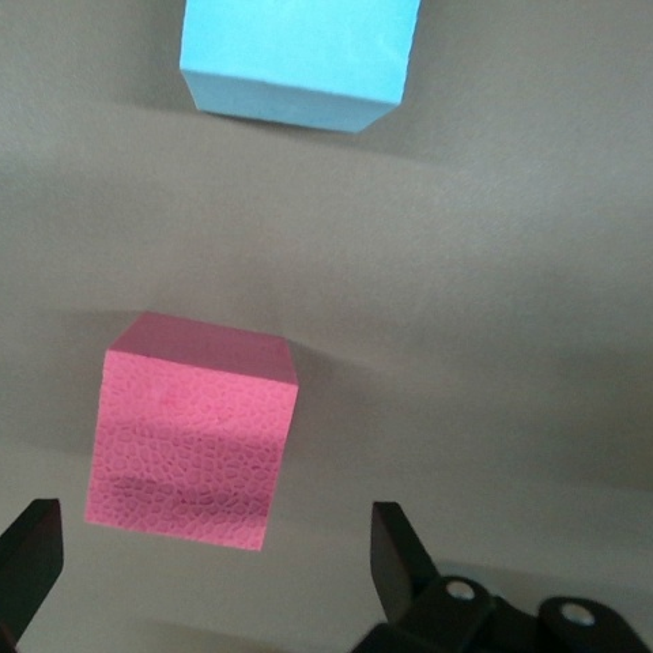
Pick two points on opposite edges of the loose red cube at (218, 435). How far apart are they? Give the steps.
Real size ≈ 5.8 cm
Opposite edges: (98, 415), (285, 446)
Size in the image = √((285 - 98)² + (446 - 415)²) = 190 px
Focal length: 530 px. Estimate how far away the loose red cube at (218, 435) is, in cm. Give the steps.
Depth = focal length × real size / size in the image = 530 × 5.8 / 190 = 16.2 cm
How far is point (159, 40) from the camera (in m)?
0.192
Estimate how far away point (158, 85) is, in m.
0.195
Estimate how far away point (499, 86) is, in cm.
19.7
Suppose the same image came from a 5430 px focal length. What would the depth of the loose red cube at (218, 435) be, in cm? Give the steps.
Depth = focal length × real size / size in the image = 5430 × 5.8 / 190 = 165.8 cm
